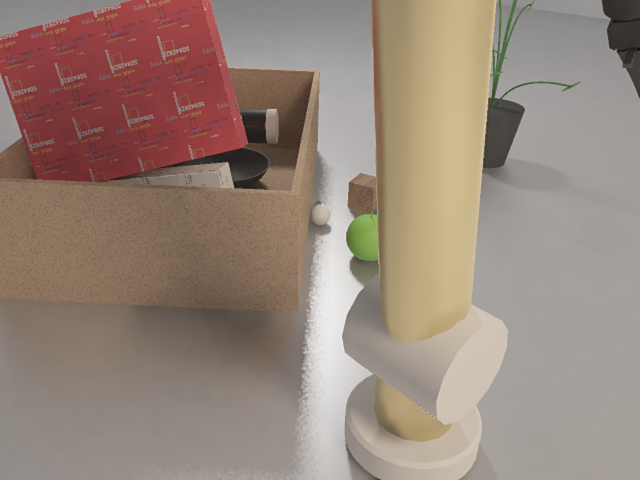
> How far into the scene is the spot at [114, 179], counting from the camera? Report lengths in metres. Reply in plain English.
It's roughly 0.86 meters from the lens.
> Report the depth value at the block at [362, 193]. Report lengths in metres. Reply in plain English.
It's roughly 1.05 meters from the lens.
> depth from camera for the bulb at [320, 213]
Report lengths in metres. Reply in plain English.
Maybe 0.99 meters.
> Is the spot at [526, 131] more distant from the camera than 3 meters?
No
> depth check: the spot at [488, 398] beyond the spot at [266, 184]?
No
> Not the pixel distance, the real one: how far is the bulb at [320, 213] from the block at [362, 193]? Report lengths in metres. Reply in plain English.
The distance is about 0.10 meters.
